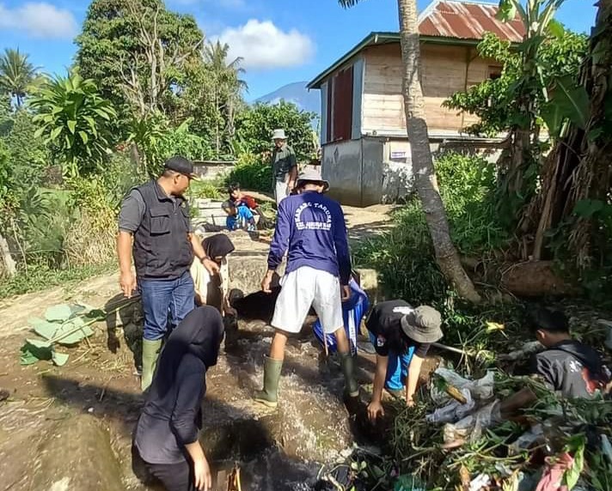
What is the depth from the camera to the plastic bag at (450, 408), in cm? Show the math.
Opposite edges: (428, 422), (469, 390)
Physical size parallel to the image plane ≈ 37.5 cm
Size in the image = √((469 − 428)² + (422 − 390)²) = 52 px
Focal length ≈ 430 px
Depth = focal length × physical size ÷ size in the image = 430 × 37.5 ÷ 52 = 310.1 cm
